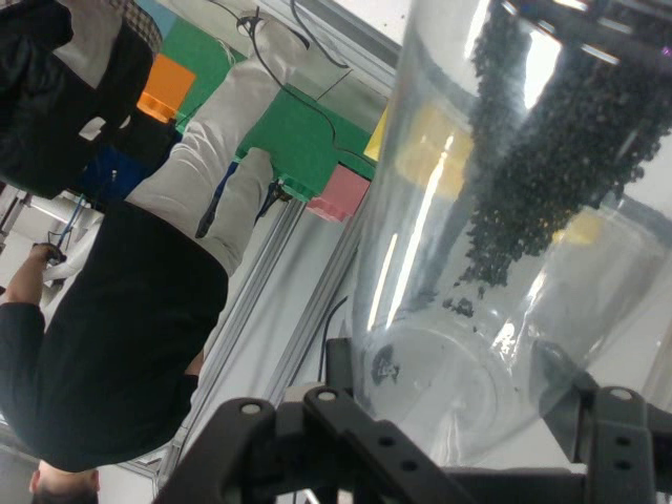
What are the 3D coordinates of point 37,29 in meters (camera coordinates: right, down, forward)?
(-0.490, -0.366, 1.052)

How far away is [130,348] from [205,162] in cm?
57.3

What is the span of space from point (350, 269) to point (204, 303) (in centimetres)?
92.1

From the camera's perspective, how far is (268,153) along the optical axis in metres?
2.347

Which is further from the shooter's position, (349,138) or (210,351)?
(210,351)

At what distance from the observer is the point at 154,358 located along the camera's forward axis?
4.849ft

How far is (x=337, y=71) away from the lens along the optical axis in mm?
2133

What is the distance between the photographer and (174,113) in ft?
7.273

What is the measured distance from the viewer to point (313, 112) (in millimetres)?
2399

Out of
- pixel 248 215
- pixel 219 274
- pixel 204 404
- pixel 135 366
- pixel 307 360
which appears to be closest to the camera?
pixel 135 366

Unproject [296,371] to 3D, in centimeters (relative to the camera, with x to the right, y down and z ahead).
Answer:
(-14.8, 45.0, 239.5)

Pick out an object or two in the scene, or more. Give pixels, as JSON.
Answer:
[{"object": "clear bottle", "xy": [462, 314]}]

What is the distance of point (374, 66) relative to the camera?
69.8cm

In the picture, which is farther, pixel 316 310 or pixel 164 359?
pixel 316 310

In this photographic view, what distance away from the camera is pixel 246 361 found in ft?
10.522

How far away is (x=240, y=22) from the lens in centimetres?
188.2

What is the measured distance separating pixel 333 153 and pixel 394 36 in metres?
1.941

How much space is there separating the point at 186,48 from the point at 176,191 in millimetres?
745
